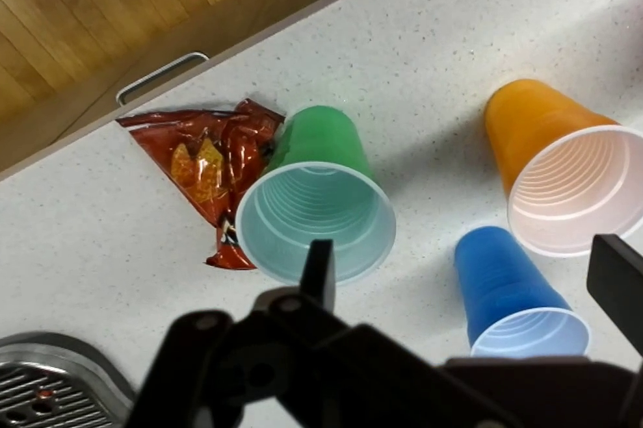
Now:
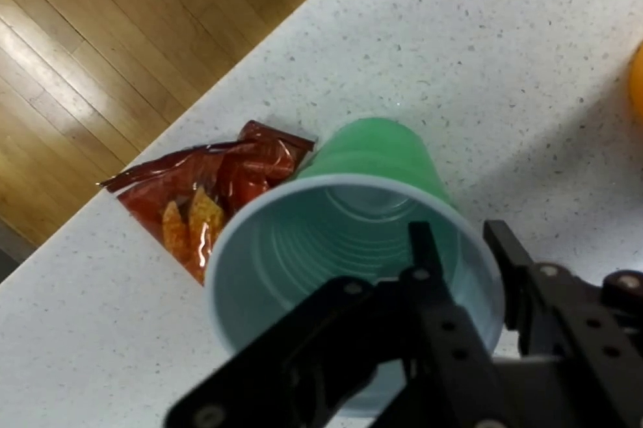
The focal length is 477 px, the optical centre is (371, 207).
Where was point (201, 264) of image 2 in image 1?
[200, 189]
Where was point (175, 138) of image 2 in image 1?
[180, 94]
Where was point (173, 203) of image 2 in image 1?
[183, 145]
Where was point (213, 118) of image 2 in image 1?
[212, 86]
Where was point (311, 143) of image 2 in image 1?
[283, 117]
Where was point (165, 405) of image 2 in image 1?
[128, 286]
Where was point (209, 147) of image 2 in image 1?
[213, 112]
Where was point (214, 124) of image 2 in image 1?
[212, 90]
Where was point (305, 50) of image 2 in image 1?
[288, 54]
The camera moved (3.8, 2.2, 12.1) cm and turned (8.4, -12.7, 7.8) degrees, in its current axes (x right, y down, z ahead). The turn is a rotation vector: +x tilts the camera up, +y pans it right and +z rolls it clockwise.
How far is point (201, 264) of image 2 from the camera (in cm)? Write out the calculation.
Same point in image 1: (200, 189)
Lens distortion: small
Without the rotation = (200, 189) rotated by (-8.4, 12.7, -7.8) degrees = (315, 274)
Shift in x = 315 - 201 = 114 px
Pixels from centre = 315 - 371 = -56 px
Depth = (focal length · move right - pixels from centre · move ahead) / shift = (477 · 3.8 - (-56) · 12.1) / 114 = (1812.6 - (-677.6)) / 114 = 2490.2 / 114 = 21.8 cm
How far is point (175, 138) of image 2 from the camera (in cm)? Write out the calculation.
Same point in image 1: (180, 94)
Lens distortion: small
Without the rotation = (180, 94) rotated by (-8.4, 12.7, -7.8) degrees = (289, 188)
Shift in x = 289 - 175 = 114 px
Pixels from centre = 289 - 371 = -82 px
Depth = (focal length · move right - pixels from centre · move ahead) / shift = (477 · 3.8 - (-82) · 12.1) / 114 = (1812.6 - (-992.2)) / 114 = 2804.8 / 114 = 24.6 cm
